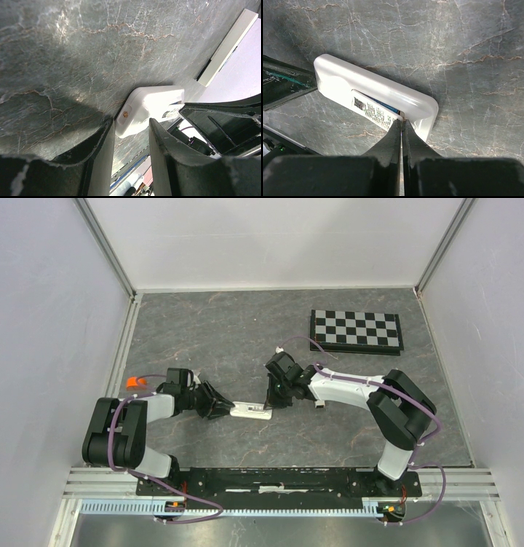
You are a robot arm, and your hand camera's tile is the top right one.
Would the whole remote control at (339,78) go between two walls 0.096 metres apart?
yes
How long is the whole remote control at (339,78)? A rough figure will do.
0.12 metres
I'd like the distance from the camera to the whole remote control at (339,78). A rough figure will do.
0.17 metres
